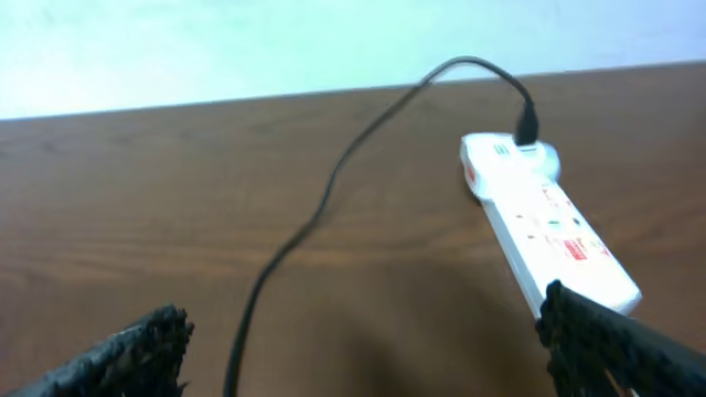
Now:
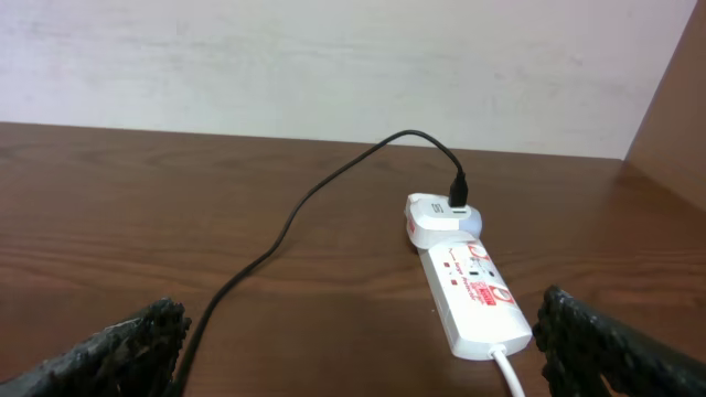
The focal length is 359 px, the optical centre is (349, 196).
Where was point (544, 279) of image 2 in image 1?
[642, 220]
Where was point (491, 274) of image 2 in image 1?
[576, 222]
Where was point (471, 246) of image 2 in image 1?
[547, 190]
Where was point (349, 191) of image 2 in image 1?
[393, 142]
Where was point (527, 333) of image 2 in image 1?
[632, 289]
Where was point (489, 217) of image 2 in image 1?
[566, 153]
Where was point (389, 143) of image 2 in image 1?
[434, 81]
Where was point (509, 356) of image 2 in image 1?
hidden
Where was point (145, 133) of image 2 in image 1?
[174, 109]
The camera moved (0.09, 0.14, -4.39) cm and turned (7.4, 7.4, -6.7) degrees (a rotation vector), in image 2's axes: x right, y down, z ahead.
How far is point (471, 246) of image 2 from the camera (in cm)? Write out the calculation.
Same point in image 1: (547, 190)
Lens distortion: small
Corrected for the turn = (547, 190) rotated by (-7.4, -7.4, 6.7) degrees = (489, 255)
Shift in x = 489 - 471 = 18 px
Pixels from centre = 489 - 349 = 140 px
Depth = (focal length * move right - pixels from centre * move ahead) / shift = (359 * 0.09 - 140 * (-4.39)) / 18 = (32.31 - (-614.6)) / 18 = 646.91 / 18 = 35.9 cm
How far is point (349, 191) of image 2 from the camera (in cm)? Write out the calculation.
Same point in image 1: (393, 142)
Lens distortion: small
Corrected for the turn = (393, 142) rotated by (-7.4, -7.4, 6.7) degrees = (349, 192)
Shift in y = 192 - 191 = 1 px, too small to triangulate
Estimated depth: about 48.4 cm
